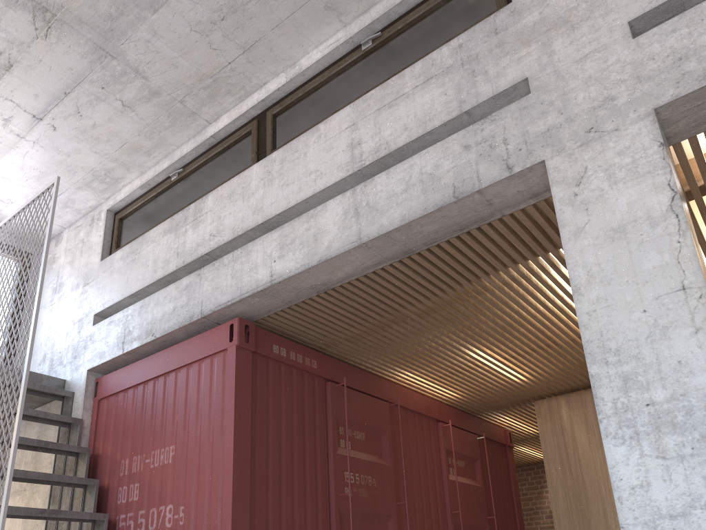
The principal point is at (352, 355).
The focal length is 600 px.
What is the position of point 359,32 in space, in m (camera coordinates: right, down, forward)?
(0.05, -2.33, 4.37)

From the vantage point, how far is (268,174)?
4566mm

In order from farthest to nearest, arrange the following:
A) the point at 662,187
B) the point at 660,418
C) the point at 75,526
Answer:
the point at 75,526 → the point at 662,187 → the point at 660,418

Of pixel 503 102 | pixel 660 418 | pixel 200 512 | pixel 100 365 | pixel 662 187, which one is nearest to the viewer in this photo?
pixel 660 418

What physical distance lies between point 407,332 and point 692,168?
7.70 feet

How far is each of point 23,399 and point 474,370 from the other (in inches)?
156

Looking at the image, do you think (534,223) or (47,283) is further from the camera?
(47,283)

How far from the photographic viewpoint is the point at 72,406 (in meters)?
5.49

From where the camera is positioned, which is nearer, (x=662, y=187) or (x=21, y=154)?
(x=662, y=187)

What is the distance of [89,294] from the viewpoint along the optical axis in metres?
5.87

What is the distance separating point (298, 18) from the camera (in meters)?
4.38

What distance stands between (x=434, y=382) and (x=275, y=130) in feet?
9.65

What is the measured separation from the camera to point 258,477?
429 centimetres

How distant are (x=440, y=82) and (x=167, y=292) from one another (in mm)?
2698

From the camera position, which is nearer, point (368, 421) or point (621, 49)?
point (621, 49)

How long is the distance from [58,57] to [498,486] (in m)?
6.27

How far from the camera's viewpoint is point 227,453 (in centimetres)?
416

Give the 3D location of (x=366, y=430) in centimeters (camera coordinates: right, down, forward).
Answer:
(12, 68, 547)

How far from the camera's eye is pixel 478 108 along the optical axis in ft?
11.5

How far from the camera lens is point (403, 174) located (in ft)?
12.1

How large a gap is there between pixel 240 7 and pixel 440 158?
6.54 ft

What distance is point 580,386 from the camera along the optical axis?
265 inches

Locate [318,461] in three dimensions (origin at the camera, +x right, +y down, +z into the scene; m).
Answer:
(-0.27, 0.84, 4.86)
